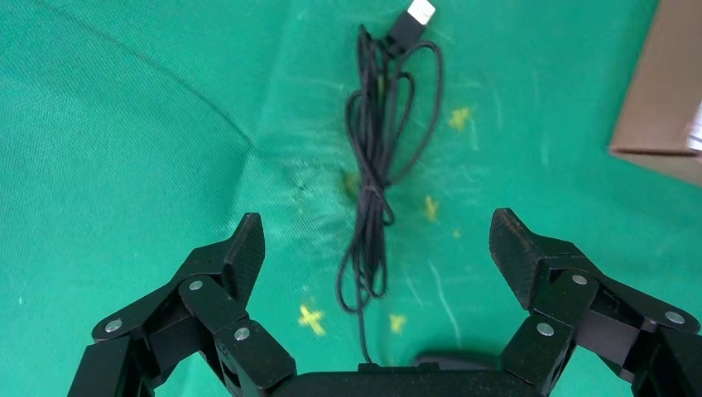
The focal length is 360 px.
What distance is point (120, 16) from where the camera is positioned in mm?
159

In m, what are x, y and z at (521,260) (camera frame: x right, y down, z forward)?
(0.058, 0.020, 0.124)

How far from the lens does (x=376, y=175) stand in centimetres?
20.0

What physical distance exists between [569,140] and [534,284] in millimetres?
171

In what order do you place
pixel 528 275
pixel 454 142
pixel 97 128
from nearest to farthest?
pixel 528 275 → pixel 97 128 → pixel 454 142

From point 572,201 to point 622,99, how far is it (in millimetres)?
79

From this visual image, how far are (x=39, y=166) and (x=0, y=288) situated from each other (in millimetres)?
61

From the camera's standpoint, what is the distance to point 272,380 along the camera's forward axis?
0.070 meters

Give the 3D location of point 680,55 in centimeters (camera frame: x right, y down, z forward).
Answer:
(20.8, -9.3, 22.7)

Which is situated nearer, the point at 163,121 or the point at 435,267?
the point at 163,121

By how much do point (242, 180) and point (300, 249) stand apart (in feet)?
0.164

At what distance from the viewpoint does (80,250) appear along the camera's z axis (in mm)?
173

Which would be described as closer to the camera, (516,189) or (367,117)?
(367,117)

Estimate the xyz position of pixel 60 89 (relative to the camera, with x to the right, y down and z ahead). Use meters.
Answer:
(-0.130, -0.050, 0.158)

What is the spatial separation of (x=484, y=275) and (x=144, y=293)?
0.207 metres

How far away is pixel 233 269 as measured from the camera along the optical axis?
113mm

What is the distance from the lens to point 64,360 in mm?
182

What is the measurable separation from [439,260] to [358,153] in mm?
92

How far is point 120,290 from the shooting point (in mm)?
182

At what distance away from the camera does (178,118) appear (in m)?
0.174

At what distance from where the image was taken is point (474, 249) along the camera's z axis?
9.45 inches

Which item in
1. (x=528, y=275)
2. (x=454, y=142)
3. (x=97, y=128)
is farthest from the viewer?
(x=454, y=142)
